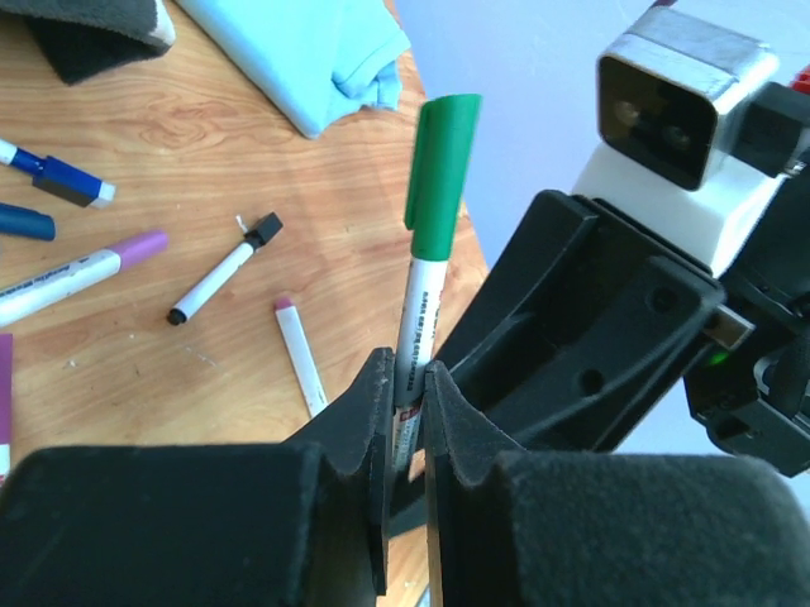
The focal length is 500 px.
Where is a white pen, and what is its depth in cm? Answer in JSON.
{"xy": [271, 224], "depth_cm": 32.1}
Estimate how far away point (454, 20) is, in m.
0.64
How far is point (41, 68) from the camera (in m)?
0.23
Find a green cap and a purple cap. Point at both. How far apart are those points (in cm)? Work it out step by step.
Green cap: at (448, 119), depth ≈ 12.0 cm
Purple cap: at (136, 249), depth ≈ 23.9 cm
Offset across the image ≈ 14.5 cm
Depth offset = 23.9 - 12.0 = 11.9 cm
Total distance = √(offset across the image² + depth offset²) = √(14.5² + 11.9²) = 18.8 cm
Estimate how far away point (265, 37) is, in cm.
33.7
